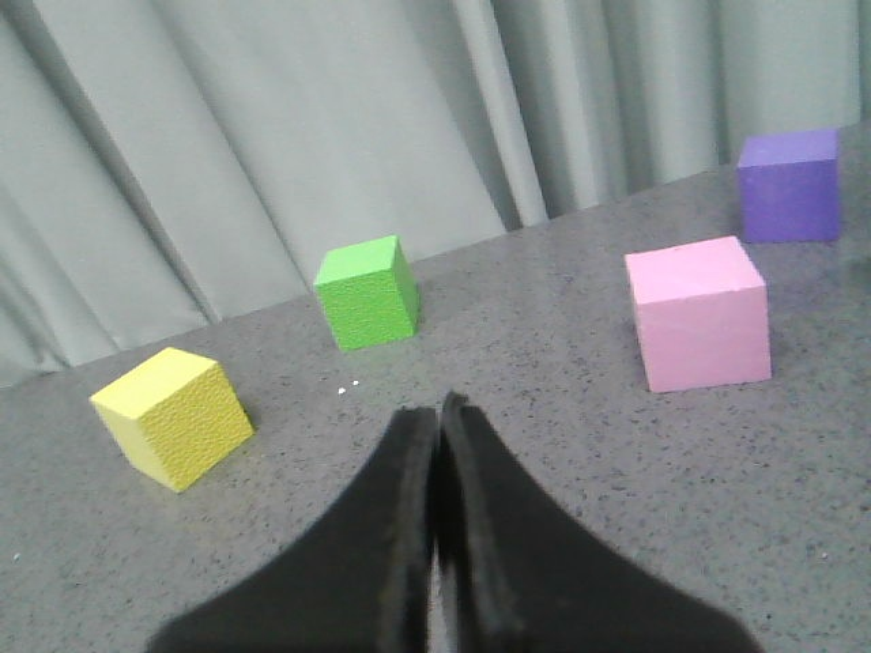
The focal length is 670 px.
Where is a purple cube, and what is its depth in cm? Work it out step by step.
Location: (787, 170)
Edges: (786, 133), (791, 239)
Apparent size = sqrt((791 - 786)**2 + (239 - 133)**2) = 106 px
Actual size ~ 7.7 cm
Depth = focal length * actual size / apparent size = 670 * 7.7 / 106 = 48.7 cm
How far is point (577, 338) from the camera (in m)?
0.442
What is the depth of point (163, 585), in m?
0.347
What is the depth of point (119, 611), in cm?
34.0
